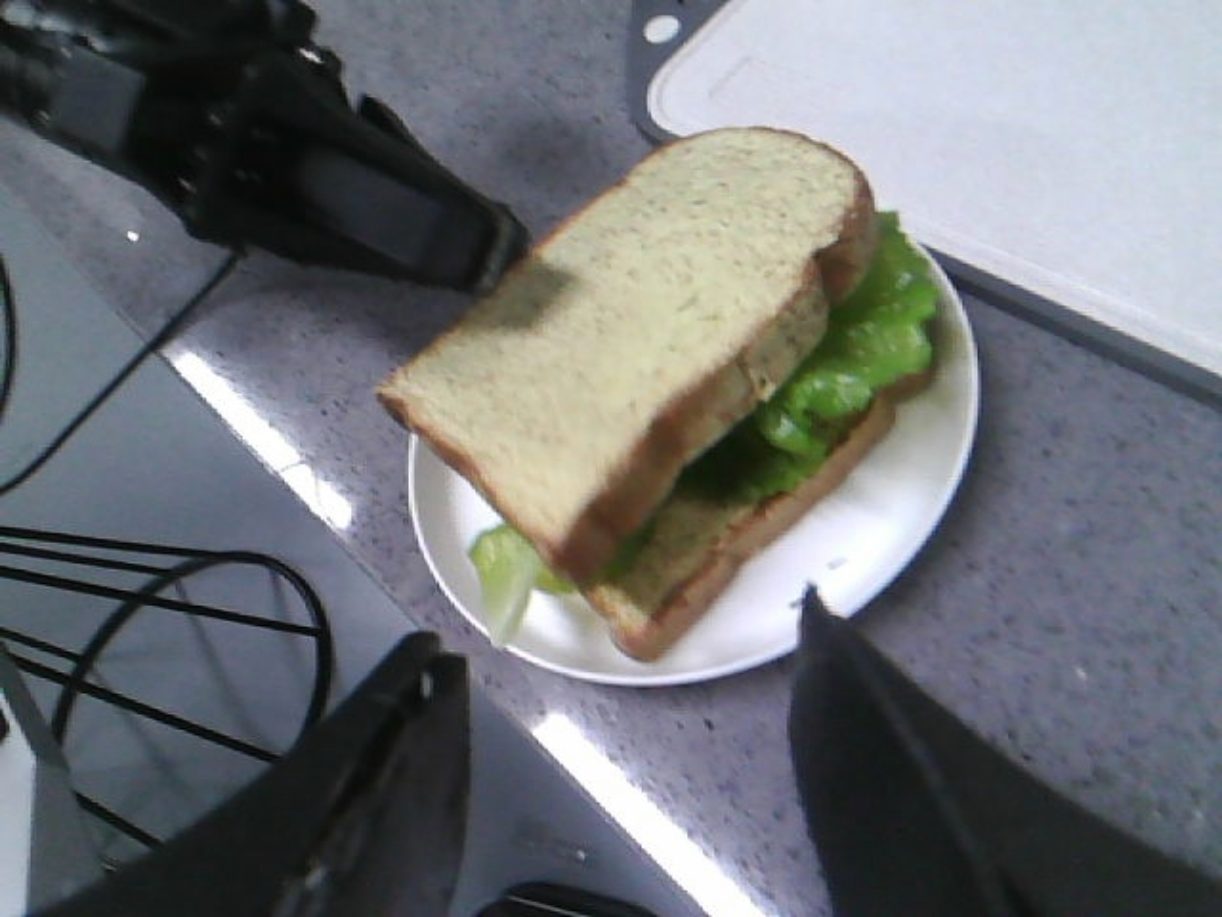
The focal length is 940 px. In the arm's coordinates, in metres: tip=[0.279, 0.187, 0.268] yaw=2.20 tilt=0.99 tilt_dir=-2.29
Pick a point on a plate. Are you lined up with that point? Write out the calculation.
Plate: at (850, 545)
Spot straight below the gripper: (824, 887)
Gap right in the image ~ 0.022 m
Gap up in the image ~ 0.087 m
Image right, in the arm's axes = (cos(yaw), sin(yaw)) = (cos(2.20), sin(2.20)) = (-0.589, 0.808)
Image up, in the arm's axes = (-sin(yaw), cos(yaw)) = (-0.808, -0.589)
Move = gap right * image right + gap up * image up = 0.022 * (-0.589, 0.808) + 0.087 * (-0.808, -0.589) = (-0.083, -0.033) m
Target = tip + move = (0.279, 0.187) + (-0.083, -0.033) = (0.196, 0.154) m
Length of the move = sqrt((-0.083)**2 + (-0.033)**2) = 0.089 m
Lined up (within 0.02 m)? 0.089 >= 0.02, so no
